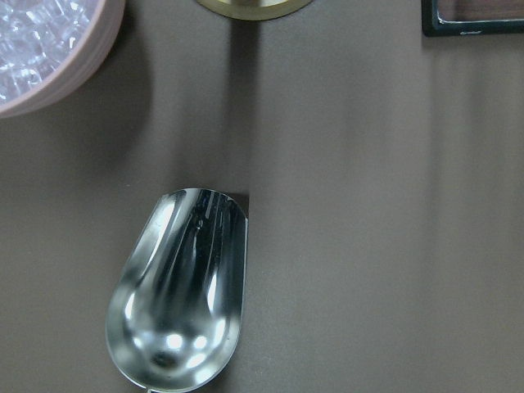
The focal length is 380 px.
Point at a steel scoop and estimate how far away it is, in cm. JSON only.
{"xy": [175, 310], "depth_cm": 28.9}
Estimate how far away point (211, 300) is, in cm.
29.4
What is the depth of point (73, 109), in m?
0.305
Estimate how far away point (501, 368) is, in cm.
31.9
